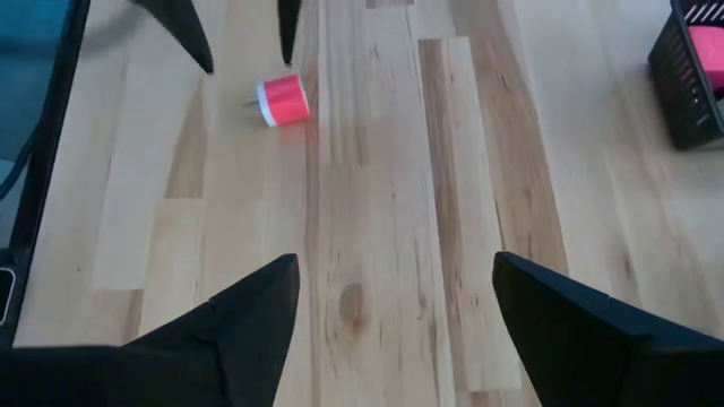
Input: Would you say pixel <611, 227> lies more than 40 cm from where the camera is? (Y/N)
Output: N
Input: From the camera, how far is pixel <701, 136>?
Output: It's about 25.0 cm away.
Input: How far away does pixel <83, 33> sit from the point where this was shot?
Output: Maybe 34.9 cm.
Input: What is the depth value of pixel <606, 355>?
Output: Close to 6.3 cm.
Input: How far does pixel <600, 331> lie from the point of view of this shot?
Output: I'd say 6.5 cm.
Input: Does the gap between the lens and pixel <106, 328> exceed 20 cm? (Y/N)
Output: Y
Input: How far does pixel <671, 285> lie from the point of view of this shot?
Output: I'd estimate 24.9 cm.
